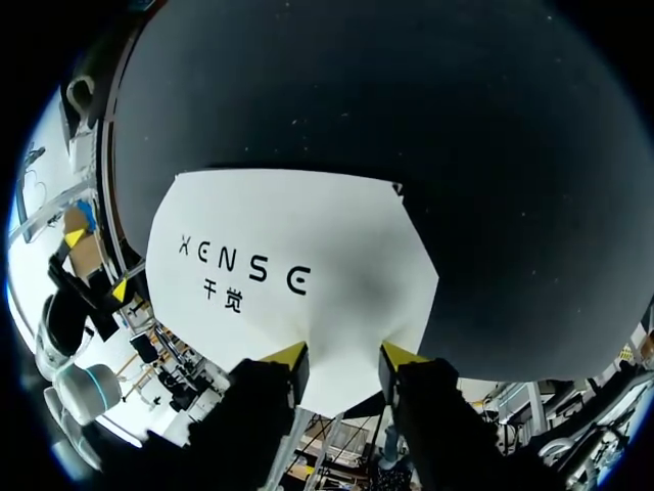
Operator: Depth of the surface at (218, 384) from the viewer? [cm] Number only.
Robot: 309.2
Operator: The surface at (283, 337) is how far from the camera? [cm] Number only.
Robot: 11.5
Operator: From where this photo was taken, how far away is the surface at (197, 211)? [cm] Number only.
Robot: 13.4
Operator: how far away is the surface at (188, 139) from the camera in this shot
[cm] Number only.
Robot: 17.0
